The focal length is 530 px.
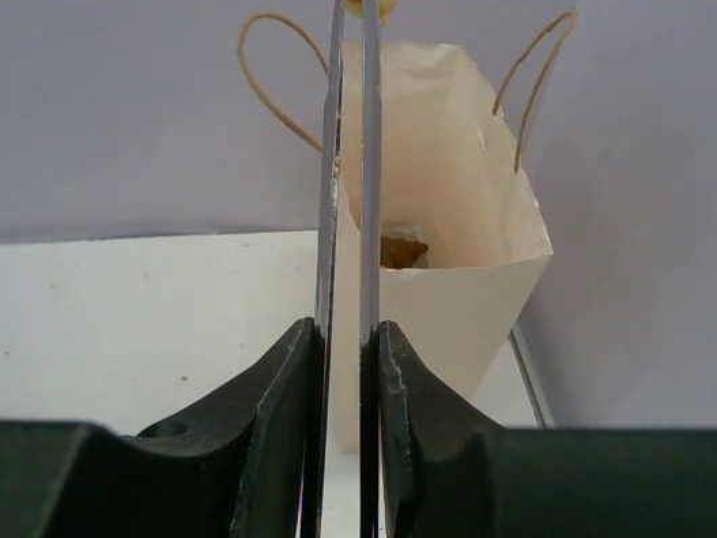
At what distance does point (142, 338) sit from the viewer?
0.636 m

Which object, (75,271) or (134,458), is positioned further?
(75,271)

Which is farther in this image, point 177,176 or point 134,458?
point 177,176

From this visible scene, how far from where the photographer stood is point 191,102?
59.8 centimetres

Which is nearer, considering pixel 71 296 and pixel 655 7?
pixel 655 7

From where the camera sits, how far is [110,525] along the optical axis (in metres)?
0.036

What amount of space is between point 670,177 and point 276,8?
1.308ft

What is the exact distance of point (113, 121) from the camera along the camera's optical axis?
604 mm

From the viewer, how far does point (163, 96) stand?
1.926 feet

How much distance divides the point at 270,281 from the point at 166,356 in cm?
15.7

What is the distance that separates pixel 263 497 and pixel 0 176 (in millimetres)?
719

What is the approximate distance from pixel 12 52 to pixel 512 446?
652 mm

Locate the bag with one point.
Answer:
(464, 282)

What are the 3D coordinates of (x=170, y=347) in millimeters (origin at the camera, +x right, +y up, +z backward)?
(-221, -93, -630)

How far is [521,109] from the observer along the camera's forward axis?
2.123 feet

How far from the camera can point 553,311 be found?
25.28 inches

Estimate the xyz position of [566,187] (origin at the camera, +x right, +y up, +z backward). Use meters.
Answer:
(0.236, 0.092, -0.599)

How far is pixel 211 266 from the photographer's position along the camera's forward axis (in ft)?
2.329
